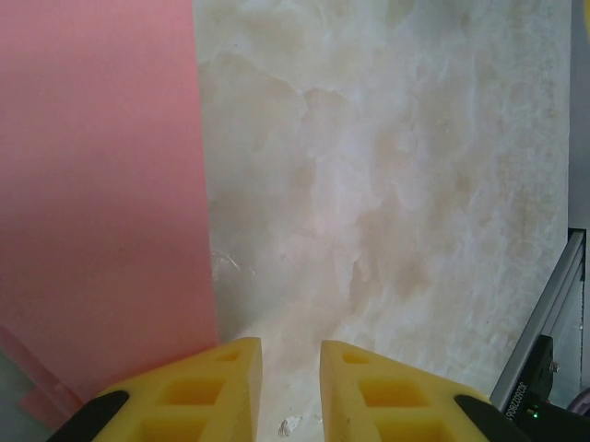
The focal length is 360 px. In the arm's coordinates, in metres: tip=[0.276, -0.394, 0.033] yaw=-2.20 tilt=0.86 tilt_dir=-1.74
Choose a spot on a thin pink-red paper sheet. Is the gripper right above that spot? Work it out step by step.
Thin pink-red paper sheet: pixel (107, 290)
Where the gripper would land: (249, 336)
Error right in the image ≈ -0.039 m
Error up in the image ≈ 0.023 m
Image right, in the arm's axes = (cos(yaw), sin(yaw)) = (cos(-2.20), sin(-2.20)) = (-0.589, -0.808)
Image up, in the arm's axes = (-sin(yaw), cos(yaw)) = (0.808, -0.589)
Move = error right · image right + error up · image up = -0.039 · (-0.589, -0.808) + 0.023 · (0.808, -0.589) = (0.042, 0.018) m
Target = tip + move = (0.276, -0.394) + (0.042, 0.018) = (0.318, -0.376) m
Distance to move = √(0.042² + 0.018²) = 0.046 m
Lined up (within 0.02 m)? 0.046 ≥ 0.02, so no
